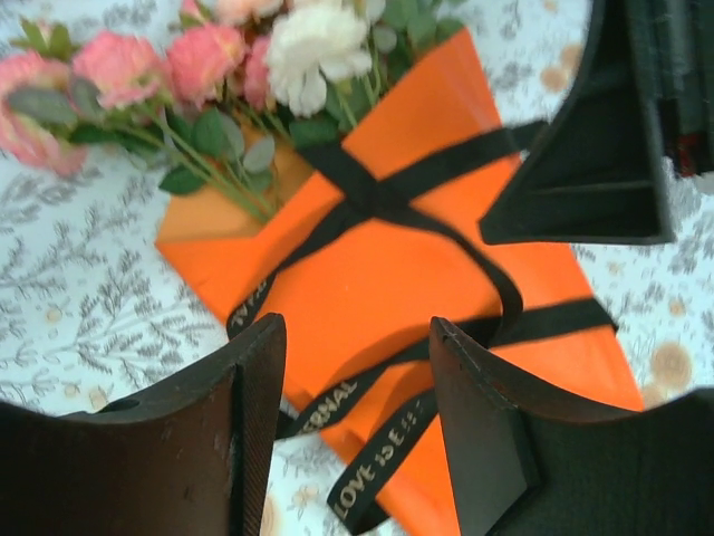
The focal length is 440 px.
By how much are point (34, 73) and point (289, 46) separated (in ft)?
0.549

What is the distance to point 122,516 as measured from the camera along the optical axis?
0.055 metres

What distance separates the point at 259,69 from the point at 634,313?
0.368 meters

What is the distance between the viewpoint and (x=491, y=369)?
0.309 feet

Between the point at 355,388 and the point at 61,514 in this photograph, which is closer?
the point at 61,514

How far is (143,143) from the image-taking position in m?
0.328

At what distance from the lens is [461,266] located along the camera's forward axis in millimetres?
323

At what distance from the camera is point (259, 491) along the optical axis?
11.3 centimetres

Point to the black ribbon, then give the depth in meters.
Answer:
(374, 199), 0.314 meters

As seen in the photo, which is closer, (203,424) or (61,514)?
(61,514)

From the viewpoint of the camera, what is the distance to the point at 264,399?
120mm

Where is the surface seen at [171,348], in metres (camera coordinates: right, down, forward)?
(-0.131, 0.058, 0.313)

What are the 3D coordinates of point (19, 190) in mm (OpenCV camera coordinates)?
(-249, -58, 322)

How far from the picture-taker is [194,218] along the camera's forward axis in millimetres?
335

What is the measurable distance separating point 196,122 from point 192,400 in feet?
0.959

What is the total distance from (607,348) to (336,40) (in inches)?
11.65

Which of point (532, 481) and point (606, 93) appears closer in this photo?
point (532, 481)

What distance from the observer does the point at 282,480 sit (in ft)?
0.997
